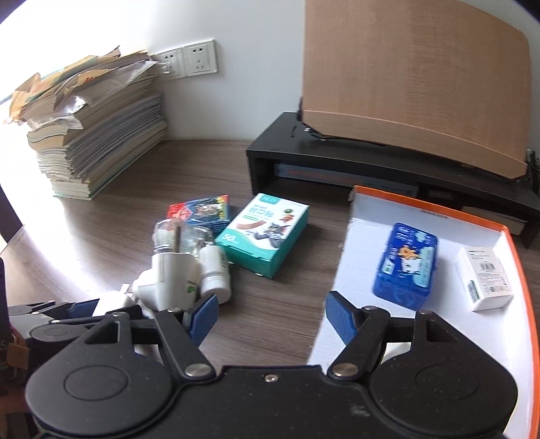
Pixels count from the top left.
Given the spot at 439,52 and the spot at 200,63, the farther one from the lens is the spot at 200,63.
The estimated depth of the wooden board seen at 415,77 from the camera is 25.8 centimeters.
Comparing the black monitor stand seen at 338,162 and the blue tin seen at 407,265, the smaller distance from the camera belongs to the blue tin.
